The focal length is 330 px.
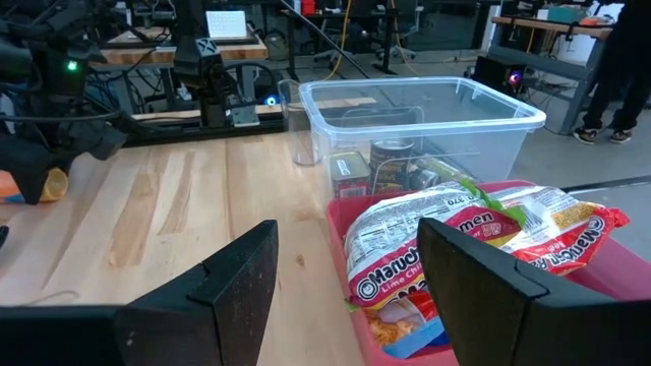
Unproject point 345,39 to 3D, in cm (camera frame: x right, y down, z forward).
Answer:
(26.1, -190.1, 433.0)

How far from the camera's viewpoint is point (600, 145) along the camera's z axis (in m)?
2.62

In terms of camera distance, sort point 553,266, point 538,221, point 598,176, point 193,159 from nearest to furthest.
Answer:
point 553,266 → point 538,221 → point 193,159 → point 598,176

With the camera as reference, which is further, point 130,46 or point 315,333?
point 130,46

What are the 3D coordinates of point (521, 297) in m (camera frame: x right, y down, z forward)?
(0.039, 0.023, 0.066)

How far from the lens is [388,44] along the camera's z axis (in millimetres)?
4260

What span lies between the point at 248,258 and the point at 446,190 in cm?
23.6

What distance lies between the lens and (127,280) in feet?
1.13

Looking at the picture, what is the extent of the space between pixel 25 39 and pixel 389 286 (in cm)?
45.3

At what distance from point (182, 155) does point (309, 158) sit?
234mm

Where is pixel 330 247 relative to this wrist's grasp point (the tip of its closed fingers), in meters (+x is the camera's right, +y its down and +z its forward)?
(-0.005, 0.056, 0.284)

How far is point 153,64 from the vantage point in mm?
1569

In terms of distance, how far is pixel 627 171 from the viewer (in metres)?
2.27

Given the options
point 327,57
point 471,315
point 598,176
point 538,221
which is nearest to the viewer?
point 471,315

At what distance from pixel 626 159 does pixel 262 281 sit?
3.24 metres

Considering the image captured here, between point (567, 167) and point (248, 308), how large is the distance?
282.0 centimetres

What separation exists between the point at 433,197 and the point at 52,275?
0.40 meters

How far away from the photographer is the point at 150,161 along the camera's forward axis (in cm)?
57.6

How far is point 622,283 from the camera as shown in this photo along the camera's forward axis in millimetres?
314

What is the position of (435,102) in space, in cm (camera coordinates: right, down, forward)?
(16.4, -12.2, 49.2)

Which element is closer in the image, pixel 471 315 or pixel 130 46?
pixel 471 315

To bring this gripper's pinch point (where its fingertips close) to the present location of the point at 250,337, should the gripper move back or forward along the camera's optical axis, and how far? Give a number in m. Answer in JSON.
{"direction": "back", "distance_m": 0.029}

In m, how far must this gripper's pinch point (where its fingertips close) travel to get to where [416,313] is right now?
0.18

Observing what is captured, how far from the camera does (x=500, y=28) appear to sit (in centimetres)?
324.8

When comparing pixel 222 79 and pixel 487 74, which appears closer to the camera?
pixel 222 79

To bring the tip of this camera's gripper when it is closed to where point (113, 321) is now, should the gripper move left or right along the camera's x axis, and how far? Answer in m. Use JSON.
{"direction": "left", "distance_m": 0.033}

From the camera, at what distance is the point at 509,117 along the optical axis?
397 millimetres
